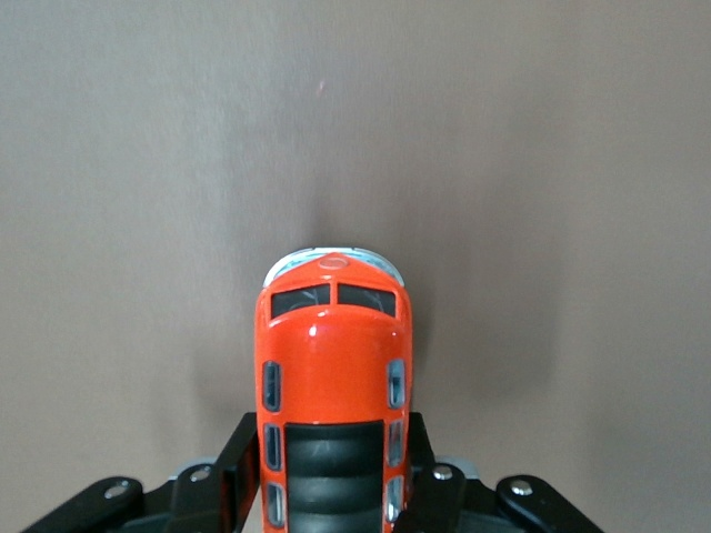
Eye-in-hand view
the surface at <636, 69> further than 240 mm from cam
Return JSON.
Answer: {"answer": false}
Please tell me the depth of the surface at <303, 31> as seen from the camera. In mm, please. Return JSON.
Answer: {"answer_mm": 144}
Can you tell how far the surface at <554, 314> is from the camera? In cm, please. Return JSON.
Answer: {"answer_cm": 16.7}
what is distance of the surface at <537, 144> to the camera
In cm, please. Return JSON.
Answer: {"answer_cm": 15.6}
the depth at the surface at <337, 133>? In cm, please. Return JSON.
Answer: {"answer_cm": 15.1}
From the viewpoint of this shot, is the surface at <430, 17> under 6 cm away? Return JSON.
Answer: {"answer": false}
